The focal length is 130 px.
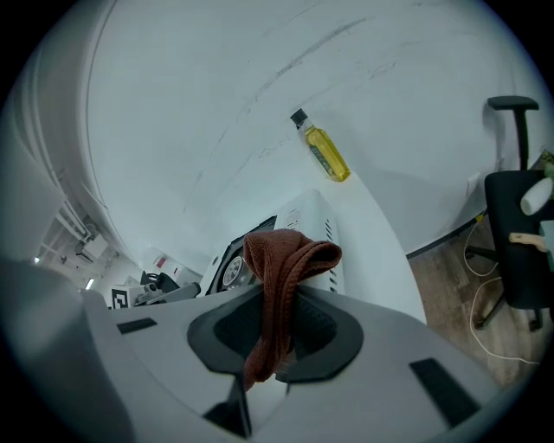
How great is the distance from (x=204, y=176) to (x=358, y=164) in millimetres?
546

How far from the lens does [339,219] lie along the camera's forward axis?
254 millimetres

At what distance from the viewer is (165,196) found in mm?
573

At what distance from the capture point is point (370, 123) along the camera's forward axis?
257 mm

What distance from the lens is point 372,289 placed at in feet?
0.440

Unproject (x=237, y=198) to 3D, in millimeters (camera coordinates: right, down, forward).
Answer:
(-167, -93, 513)

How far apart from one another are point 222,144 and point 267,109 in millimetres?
181

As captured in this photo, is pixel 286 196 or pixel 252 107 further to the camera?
pixel 286 196

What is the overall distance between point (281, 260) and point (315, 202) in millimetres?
142

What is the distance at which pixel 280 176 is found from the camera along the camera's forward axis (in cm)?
41.9

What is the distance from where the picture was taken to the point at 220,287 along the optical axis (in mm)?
259

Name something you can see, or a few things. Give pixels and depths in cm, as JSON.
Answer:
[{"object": "cloth", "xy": [281, 285], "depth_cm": 9.1}, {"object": "stove", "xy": [298, 226], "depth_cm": 18.9}]

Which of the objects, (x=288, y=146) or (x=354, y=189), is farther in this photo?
(x=288, y=146)

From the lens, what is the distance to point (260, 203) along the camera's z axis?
0.512 metres

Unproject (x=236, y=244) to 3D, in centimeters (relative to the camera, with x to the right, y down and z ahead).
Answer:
(-11.8, 6.5, 35.6)

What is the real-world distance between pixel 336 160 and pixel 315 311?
0.330 m

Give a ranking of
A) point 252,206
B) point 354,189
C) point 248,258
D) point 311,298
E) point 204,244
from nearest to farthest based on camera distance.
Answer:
point 311,298, point 248,258, point 354,189, point 252,206, point 204,244

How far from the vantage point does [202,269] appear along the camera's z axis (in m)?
1.228
